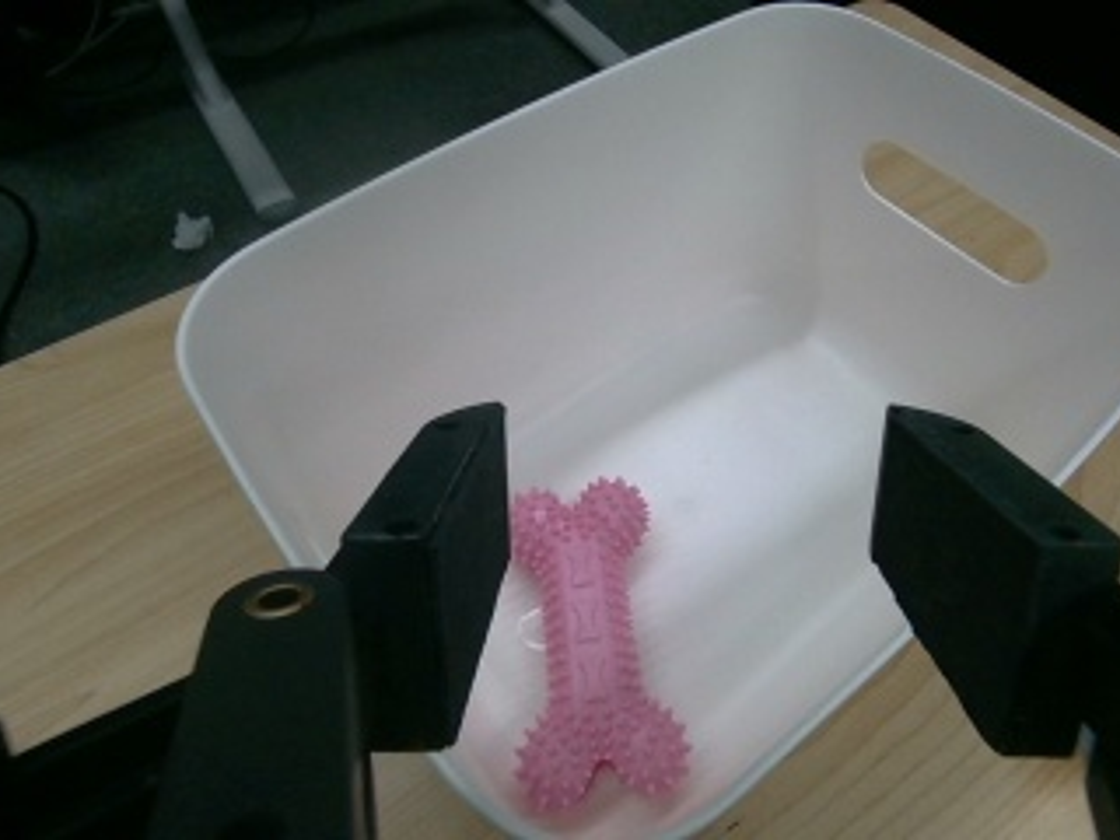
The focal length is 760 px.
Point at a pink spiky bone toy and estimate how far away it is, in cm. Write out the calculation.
Pixel: (586, 645)
Edges: (562, 497), (604, 777)
Apparent size = √((604 - 562)² + (777 - 497)²) = 283 px
Physical size ≈ 10.1 cm
Distance = focal length · physical size / apparent size = 760 · 10.1 / 283 = 27.1 cm
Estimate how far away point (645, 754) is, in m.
0.245
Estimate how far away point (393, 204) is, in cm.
23.1
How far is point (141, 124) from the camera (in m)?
1.485
